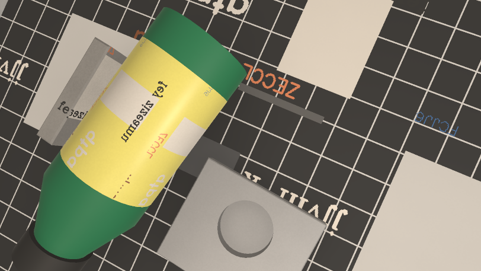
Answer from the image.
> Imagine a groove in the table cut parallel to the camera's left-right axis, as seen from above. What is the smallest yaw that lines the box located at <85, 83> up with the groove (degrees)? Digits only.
58
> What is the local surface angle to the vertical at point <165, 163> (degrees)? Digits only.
24
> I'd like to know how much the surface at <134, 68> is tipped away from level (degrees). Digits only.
22
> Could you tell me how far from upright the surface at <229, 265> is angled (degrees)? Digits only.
90
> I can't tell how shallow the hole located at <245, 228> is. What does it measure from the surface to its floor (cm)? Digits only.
0.7
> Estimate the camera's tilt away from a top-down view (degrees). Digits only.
10
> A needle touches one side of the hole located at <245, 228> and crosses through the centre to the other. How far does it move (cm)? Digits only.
2.6
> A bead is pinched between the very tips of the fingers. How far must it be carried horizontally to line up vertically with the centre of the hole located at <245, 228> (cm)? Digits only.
1.1
